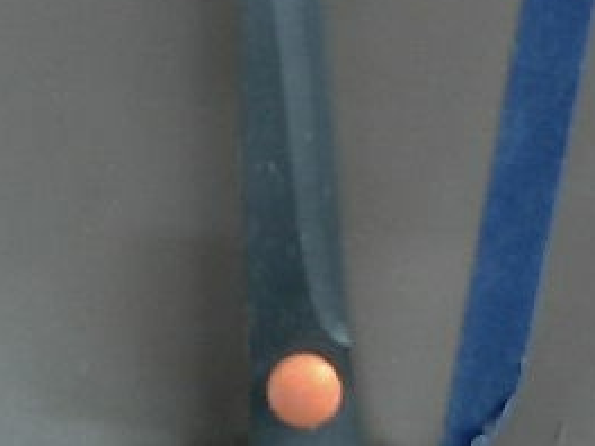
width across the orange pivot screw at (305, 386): 1.0cm.
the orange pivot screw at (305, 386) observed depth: 14.2cm.
